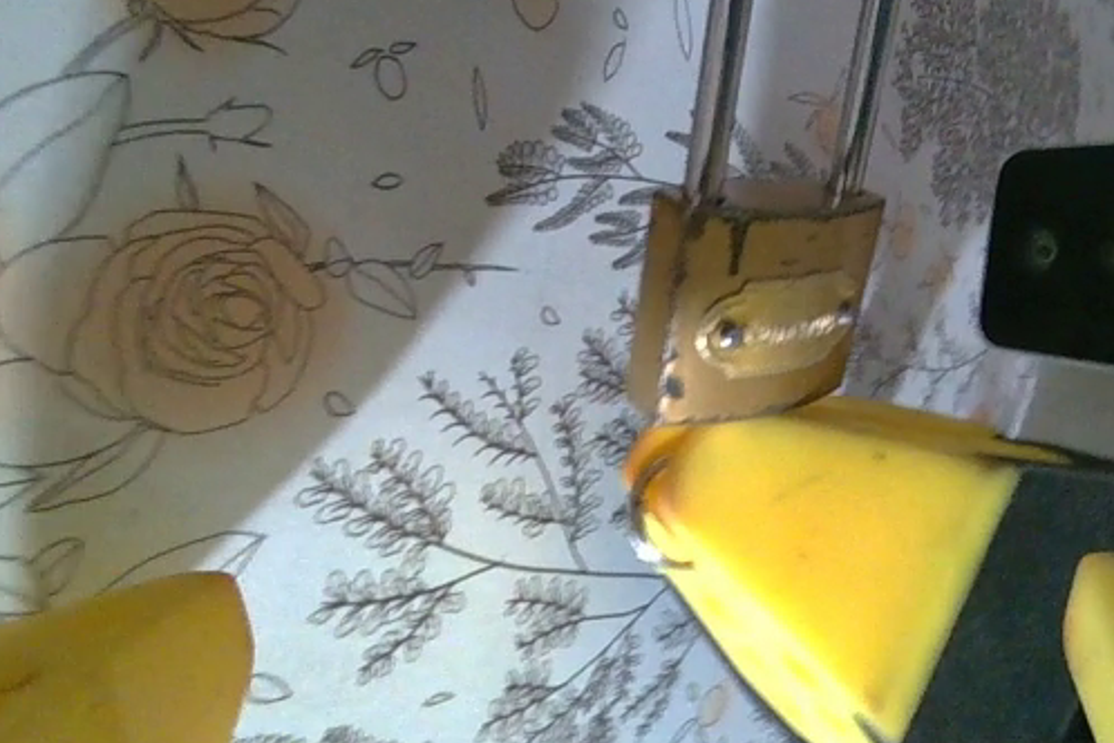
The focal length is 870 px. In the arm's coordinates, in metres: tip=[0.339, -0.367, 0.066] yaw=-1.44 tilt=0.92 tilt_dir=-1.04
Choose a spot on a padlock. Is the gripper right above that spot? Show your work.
Padlock: at (754, 312)
Where the gripper would land: (403, 509)
Error right in the picture: about 0.018 m
Error up in the picture: about 0.030 m
Picture right, in the arm's axes = (cos(yaw), sin(yaw)) = (cos(-1.44), sin(-1.44)) = (0.130, -0.991)
Picture up, in the arm's axes = (-sin(yaw), cos(yaw)) = (0.991, 0.130)
Move = error right * picture right + error up * picture up = 0.018 * (0.130, -0.991) + 0.030 * (0.991, 0.130) = (0.032, -0.014) m
Target = tip + move = (0.339, -0.367) + (0.032, -0.014) = (0.371, -0.381) m
Distance to move = sqrt(0.032^2 + (-0.014)^2) = 0.035 m
Lined up (within 0.02 m)? 0.035 >= 0.02, so no
